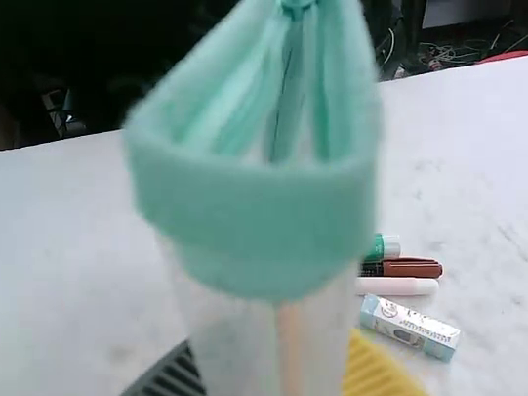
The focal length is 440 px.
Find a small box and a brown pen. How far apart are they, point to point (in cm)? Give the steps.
Small box: pixel (424, 332), depth ≈ 26.5 cm
Brown pen: pixel (404, 266), depth ≈ 31.2 cm
Difference across the image ≈ 3.6 cm
Depth difference = 31.2 - 26.5 = 4.7 cm
Distance = sqrt(difference across the image^2 + depth difference^2) = sqrt(3.6^2 + 4.7^2) = 5.9 cm
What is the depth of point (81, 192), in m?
0.397
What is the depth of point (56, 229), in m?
0.365
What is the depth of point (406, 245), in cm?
33.7
